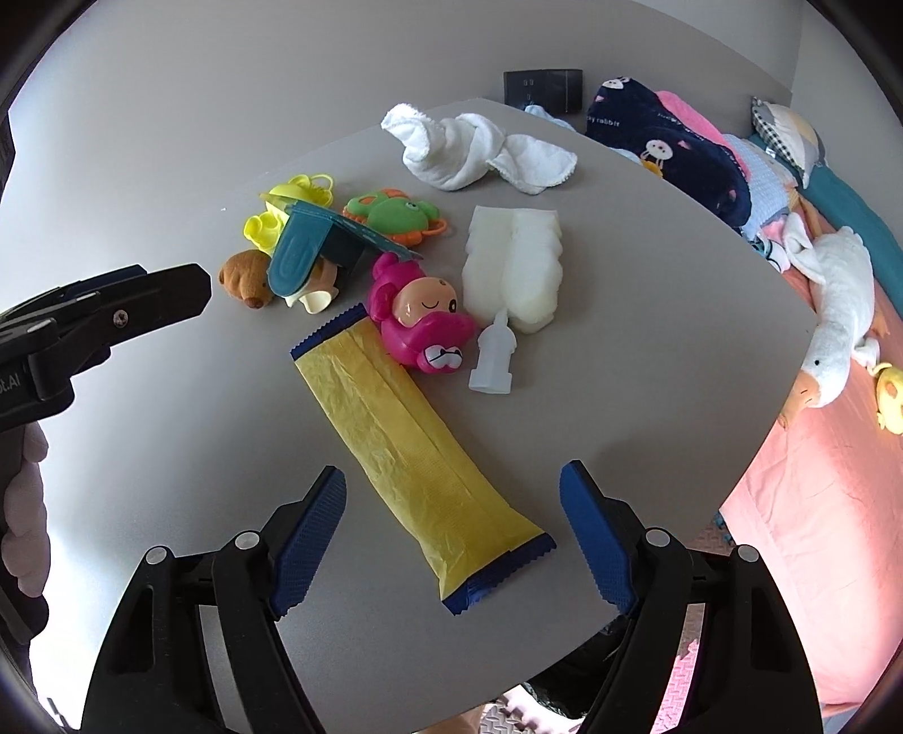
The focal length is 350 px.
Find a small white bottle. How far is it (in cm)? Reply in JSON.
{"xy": [494, 362], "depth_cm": 14.5}
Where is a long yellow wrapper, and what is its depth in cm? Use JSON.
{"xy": [411, 446], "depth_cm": 13.1}
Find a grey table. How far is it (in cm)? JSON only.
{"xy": [649, 362], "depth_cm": 15.6}
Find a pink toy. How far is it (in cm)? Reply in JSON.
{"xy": [422, 322], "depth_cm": 13.5}
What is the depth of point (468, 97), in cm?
36.2
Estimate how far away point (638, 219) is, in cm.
21.0
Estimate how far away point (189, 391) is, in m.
0.173
